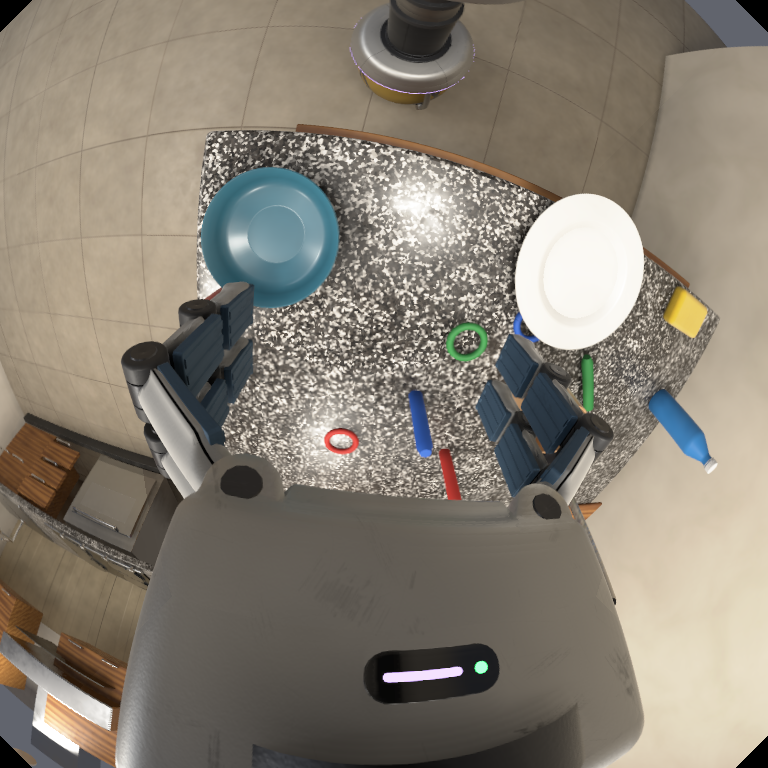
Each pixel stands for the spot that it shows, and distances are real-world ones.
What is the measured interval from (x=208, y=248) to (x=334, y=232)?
6.59 inches

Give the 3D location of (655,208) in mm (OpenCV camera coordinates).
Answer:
(1280, -827, 915)

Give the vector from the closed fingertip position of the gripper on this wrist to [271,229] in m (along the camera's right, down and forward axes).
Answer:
(-0.145, -0.187, 0.212)

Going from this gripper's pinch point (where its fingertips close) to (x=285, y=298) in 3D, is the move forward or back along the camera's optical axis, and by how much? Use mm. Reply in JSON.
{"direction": "forward", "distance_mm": 239}

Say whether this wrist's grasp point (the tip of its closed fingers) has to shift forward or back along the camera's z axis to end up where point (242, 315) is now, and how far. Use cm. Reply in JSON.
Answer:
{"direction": "back", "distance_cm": 3.0}

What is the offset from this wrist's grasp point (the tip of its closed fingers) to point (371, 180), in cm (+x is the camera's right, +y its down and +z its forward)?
(-1.3, -24.0, 18.9)

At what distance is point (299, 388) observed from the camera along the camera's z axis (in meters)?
0.52

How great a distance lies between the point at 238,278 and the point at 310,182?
0.17 metres

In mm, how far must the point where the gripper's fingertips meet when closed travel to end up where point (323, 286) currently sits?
308

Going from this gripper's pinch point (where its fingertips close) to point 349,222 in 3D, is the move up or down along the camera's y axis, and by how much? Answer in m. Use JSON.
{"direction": "up", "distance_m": 0.194}

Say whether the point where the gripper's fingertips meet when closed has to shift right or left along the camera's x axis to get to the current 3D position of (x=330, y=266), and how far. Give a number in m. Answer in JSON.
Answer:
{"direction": "left", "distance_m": 0.061}

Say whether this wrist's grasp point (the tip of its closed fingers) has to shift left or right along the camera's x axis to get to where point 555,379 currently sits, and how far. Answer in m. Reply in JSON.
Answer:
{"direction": "right", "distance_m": 0.072}

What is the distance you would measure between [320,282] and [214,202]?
173 mm

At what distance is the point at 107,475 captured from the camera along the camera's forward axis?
1.72 metres

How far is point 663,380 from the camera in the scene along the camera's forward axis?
0.54 m

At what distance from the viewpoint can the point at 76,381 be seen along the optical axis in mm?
1537

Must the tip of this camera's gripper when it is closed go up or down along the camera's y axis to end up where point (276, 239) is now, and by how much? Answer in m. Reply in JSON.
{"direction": "up", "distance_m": 0.176}

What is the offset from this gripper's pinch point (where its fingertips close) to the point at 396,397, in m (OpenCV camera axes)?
(0.025, 0.039, 0.389)

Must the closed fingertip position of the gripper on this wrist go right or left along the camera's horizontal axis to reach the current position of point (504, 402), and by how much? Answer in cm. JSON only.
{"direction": "right", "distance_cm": 6.1}

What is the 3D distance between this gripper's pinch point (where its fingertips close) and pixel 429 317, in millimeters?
323
